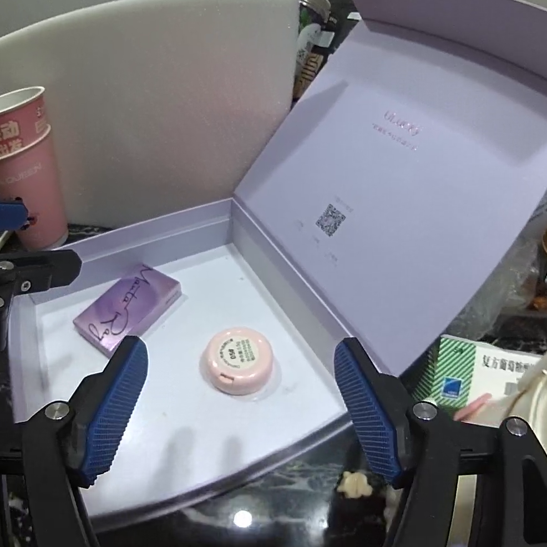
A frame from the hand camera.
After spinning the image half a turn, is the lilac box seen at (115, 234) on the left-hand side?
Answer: No
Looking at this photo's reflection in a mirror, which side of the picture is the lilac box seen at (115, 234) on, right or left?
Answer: Right
